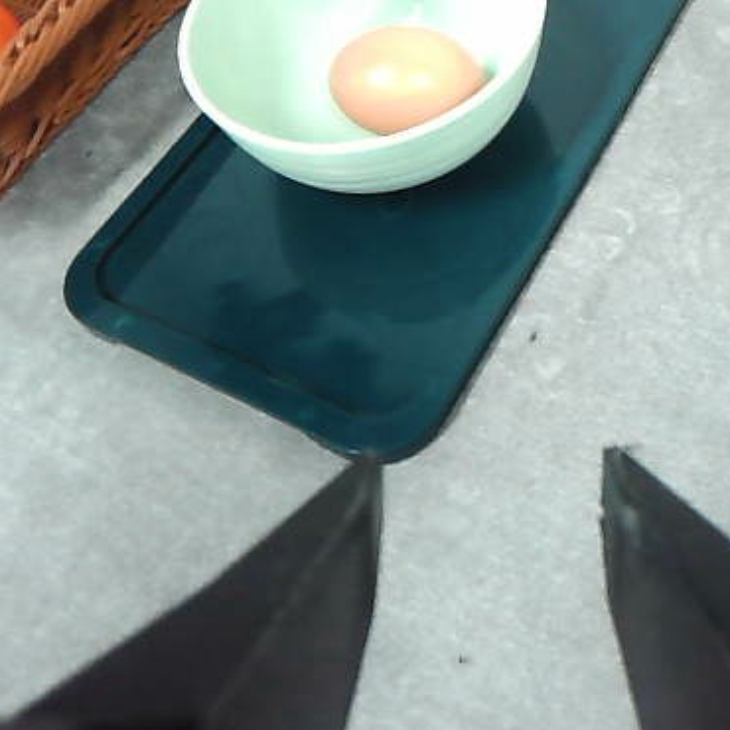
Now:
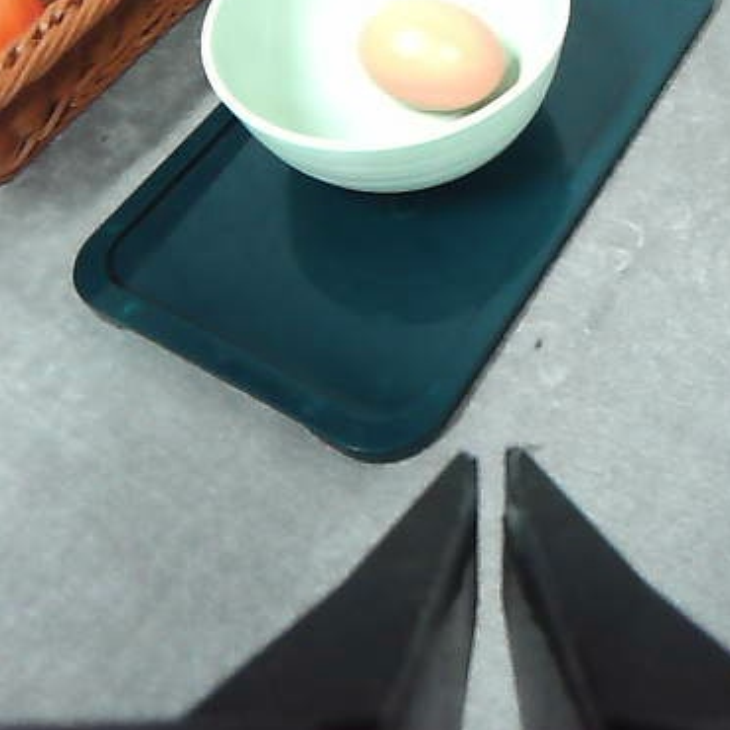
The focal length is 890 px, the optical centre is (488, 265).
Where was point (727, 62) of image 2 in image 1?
[709, 42]
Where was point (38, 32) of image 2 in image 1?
[15, 50]
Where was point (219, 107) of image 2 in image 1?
[201, 117]
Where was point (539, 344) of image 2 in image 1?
[534, 337]
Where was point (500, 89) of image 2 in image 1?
[481, 82]
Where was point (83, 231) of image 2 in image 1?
[72, 248]
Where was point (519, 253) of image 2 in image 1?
[510, 246]
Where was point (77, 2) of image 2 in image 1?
[53, 18]
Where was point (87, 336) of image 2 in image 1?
[81, 353]
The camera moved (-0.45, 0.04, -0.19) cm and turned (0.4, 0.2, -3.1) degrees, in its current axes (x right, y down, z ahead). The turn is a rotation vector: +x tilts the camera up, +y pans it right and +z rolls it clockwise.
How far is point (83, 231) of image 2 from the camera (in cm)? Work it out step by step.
Same point in image 1: (72, 248)
Lens distortion: small
Without the rotation = (72, 248) rotated by (-0.4, -0.2, 3.1) degrees = (70, 232)
Disparity in x = 70 − 83 = -13 px
Pixels from centre = 70 − 488 = -418 px
Depth = (focal length × move right − pixels from centre × move ahead) ÷ disparity = (890 × (-0.45) − (-418) × (-0.19)) ÷ (-13) = (-400.5 − 79.42) ÷ (-13) = -479.92 ÷ (-13) = 36.9 cm
